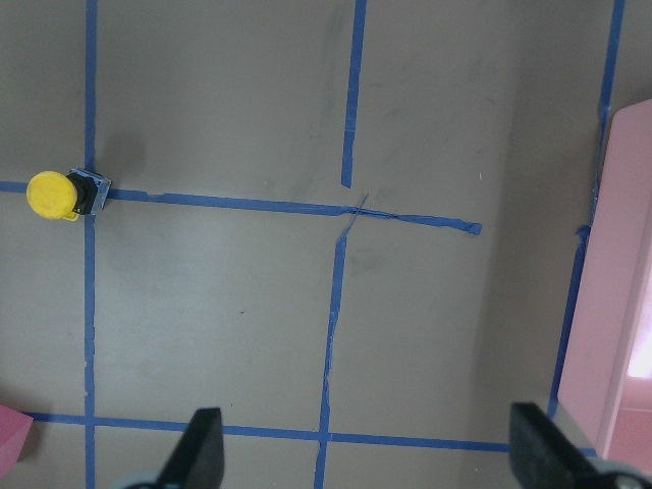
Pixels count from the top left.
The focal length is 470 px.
**Question:** can u tell if the yellow cap is left or right of gripper
**Answer:** left

**Question:** Distance from the jaw tips to the yellow cap along the approach axis (cm)?
**Answer:** 21.8 centimeters

